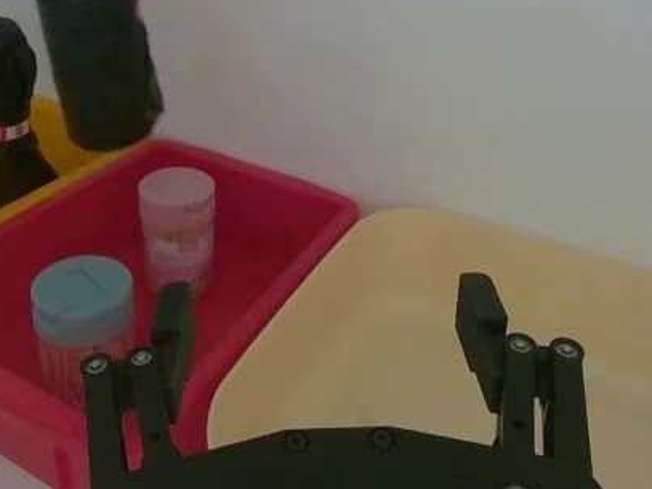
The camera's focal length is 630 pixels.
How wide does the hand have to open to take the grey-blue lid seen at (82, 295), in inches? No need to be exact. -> 2 inches
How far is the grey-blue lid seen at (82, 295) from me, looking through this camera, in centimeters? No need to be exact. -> 31 centimeters
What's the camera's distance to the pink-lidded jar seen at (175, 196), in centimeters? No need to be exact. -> 41 centimeters
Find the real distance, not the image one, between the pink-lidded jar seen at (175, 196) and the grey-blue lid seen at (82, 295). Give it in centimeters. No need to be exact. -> 11 centimeters
